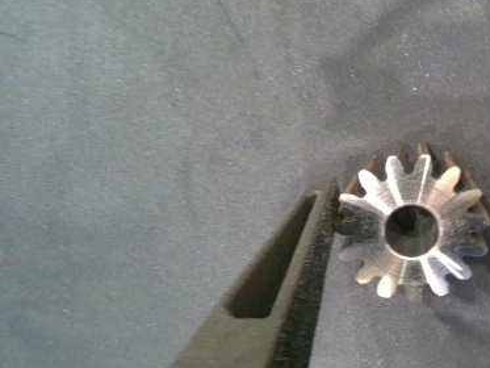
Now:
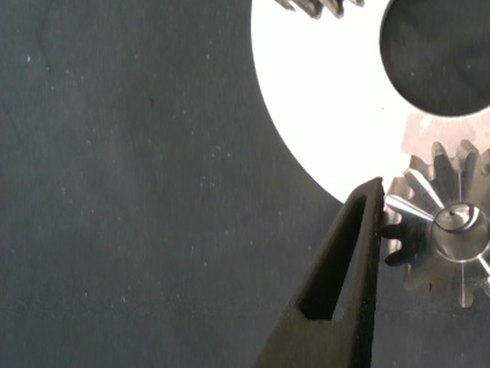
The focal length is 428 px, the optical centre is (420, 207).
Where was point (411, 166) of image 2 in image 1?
moved
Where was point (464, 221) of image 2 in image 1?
moved
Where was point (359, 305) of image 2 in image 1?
on the gripper
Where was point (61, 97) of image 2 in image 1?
out of view
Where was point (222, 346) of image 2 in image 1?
out of view
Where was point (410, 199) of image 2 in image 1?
moved
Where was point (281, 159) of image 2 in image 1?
out of view
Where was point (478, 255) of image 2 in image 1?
moved
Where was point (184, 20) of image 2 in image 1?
out of view
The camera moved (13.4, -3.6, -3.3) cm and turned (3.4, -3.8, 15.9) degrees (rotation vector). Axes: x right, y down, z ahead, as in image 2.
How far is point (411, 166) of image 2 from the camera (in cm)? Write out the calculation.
In image 1: it moved, so can't triangulate
Depth ≈ 11.0 cm
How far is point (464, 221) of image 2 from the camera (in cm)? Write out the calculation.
In image 1: it moved, so can't triangulate
Depth ≈ 10.9 cm
